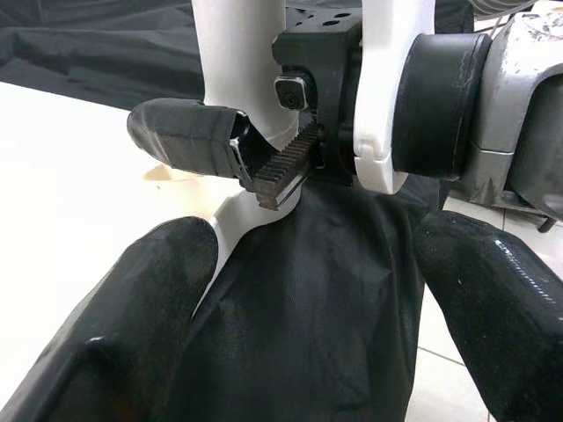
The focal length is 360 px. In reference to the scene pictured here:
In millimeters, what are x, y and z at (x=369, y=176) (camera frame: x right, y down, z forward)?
(27, -10, 110)

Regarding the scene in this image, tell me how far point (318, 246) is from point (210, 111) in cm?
8.3

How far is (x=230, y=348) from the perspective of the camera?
0.427 ft

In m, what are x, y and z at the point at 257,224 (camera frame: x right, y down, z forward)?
(-0.012, 0.007, 0.167)

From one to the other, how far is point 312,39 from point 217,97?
57 millimetres

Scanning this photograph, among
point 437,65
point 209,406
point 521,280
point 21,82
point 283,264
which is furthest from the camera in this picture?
point 21,82

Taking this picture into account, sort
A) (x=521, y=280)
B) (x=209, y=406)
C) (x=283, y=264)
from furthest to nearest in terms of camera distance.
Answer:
(x=283, y=264), (x=209, y=406), (x=521, y=280)

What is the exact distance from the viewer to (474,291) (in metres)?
0.07

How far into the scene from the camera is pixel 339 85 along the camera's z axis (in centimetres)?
10.4

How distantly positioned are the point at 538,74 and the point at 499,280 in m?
0.05

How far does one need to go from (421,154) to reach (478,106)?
19 mm

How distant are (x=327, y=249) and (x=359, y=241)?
0.69 inches

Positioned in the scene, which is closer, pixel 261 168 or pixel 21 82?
pixel 261 168

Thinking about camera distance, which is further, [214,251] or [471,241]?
[214,251]

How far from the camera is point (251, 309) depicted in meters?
0.14

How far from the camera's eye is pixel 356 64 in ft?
0.34

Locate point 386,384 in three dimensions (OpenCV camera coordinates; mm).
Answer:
(39, 66, 132)

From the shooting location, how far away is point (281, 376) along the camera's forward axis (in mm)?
128

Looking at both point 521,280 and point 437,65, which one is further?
point 437,65

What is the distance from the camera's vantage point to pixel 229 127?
107 mm

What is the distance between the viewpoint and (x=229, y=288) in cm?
14.5

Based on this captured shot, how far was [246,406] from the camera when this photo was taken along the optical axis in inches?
4.67

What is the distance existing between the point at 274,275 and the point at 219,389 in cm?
5.0
